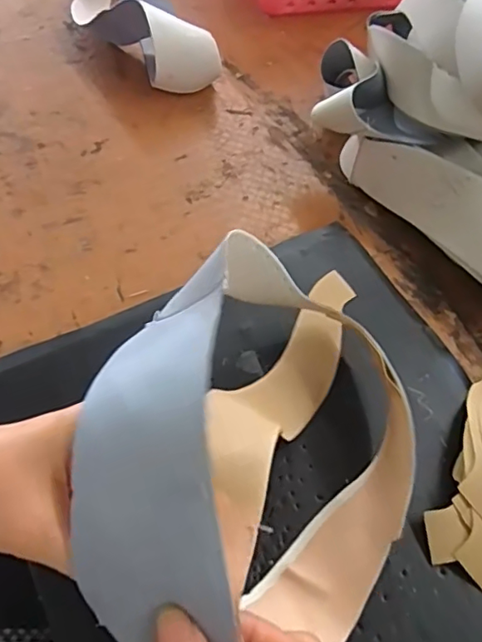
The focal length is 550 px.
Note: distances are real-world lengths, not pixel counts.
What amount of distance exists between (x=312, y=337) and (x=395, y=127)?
21.9cm

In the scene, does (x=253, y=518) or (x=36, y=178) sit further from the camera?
(x=36, y=178)

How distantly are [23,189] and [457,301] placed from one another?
0.392 m

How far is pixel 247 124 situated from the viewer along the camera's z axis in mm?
549

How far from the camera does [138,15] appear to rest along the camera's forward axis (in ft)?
1.759

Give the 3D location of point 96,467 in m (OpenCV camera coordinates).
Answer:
(-0.062, 0.062, 0.250)

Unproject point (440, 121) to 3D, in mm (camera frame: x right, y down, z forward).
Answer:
(177, -177, 463)

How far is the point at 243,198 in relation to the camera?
0.500 meters

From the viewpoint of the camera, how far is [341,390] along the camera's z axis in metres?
0.396

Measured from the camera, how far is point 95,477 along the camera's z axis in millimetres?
250

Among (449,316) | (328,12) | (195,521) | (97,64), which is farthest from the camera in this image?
(328,12)

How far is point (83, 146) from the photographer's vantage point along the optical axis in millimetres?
512

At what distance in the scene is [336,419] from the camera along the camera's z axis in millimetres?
387

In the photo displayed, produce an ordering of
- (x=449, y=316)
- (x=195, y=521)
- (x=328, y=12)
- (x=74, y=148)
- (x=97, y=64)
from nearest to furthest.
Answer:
(x=195, y=521), (x=449, y=316), (x=74, y=148), (x=97, y=64), (x=328, y=12)

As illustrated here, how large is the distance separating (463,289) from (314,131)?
0.719ft

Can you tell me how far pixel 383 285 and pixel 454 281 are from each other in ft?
0.258

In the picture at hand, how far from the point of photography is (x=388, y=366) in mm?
348

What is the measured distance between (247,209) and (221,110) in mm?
134

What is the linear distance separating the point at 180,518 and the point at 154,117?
1.379 ft

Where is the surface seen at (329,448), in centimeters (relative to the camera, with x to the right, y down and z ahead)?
(6.0, 8.3, 37.8)

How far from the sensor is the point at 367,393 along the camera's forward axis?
0.399 m

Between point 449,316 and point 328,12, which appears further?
point 328,12

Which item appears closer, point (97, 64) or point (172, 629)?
point (172, 629)
